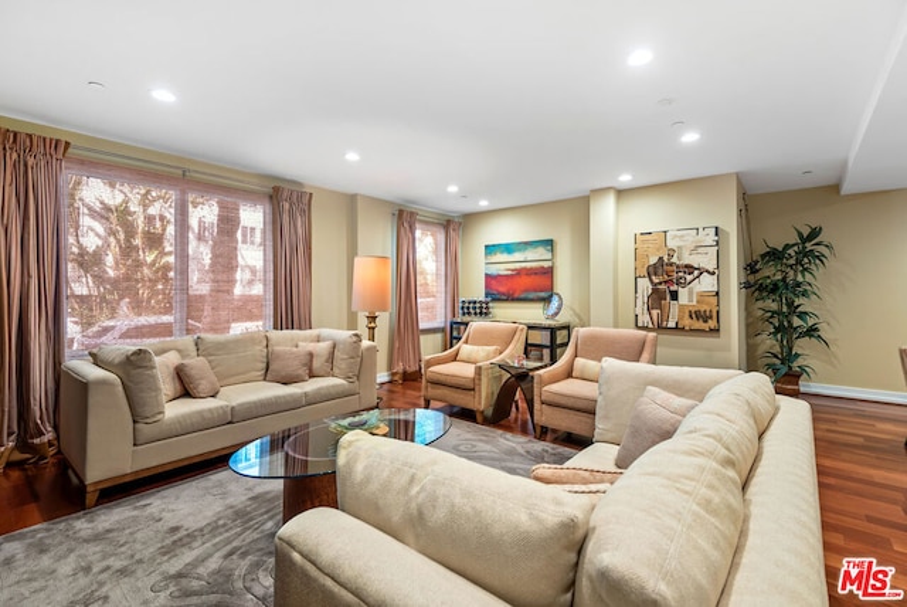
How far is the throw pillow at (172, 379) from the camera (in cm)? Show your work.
Edge pixels: (166, 351), (177, 398)
Real span ≈ 34.9 cm
Apparent span = √((177 − 166)² + (398 − 351)²) = 48 px
Focal length ≈ 430 px
Depth = focal length × real span / apparent span = 430 × 34.9 / 48 = 312.6 cm
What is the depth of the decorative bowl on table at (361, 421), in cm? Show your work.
Edge pixels: (326, 423), (386, 423)
Real span ≈ 36.1 cm
Apparent span = 386 − 326 = 60 px
Depth = focal length × real span / apparent span = 430 × 36.1 / 60 = 258.7 cm
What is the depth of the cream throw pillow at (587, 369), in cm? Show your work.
Edge pixels: (572, 367), (599, 372)
Real span ≈ 24.0 cm
Apparent span = √((599 − 572)² + (372 − 367)²) = 27 px
Depth = focal length × real span / apparent span = 430 × 24.0 / 27 = 382.2 cm
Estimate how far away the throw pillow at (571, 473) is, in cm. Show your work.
Edge pixels: (530, 473), (618, 477)
Real span ≈ 27.0 cm
Apparent span = √((618 − 530)² + (477 − 473)²) = 88 px
Depth = focal length × real span / apparent span = 430 × 27.0 / 88 = 131.9 cm
